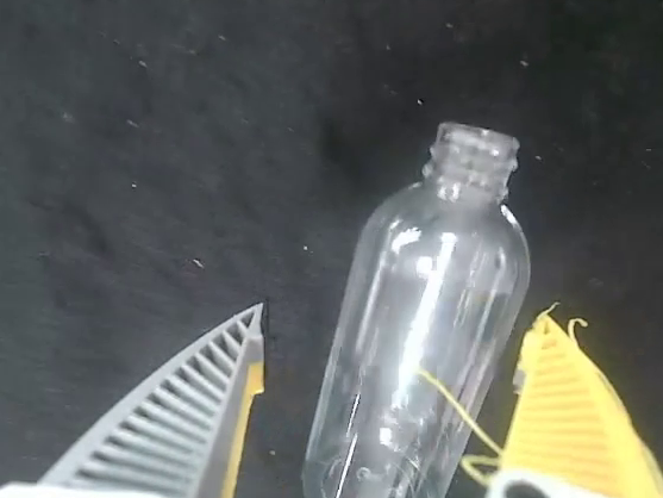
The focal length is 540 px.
The estimated depth of point x=14, y=287 from the camera is 17 cm.
The estimated depth of point x=521, y=35 from the camera is 13 cm.
The estimated depth of point x=532, y=130 from the camera is 14 cm.
The estimated depth of point x=608, y=99 from the camera is 13 cm.
The estimated depth of point x=317, y=338 from the camera is 17 cm.
The estimated depth of point x=274, y=246 from the camera is 16 cm.
Looking through the camera, point x=169, y=64 is about 14 cm away.
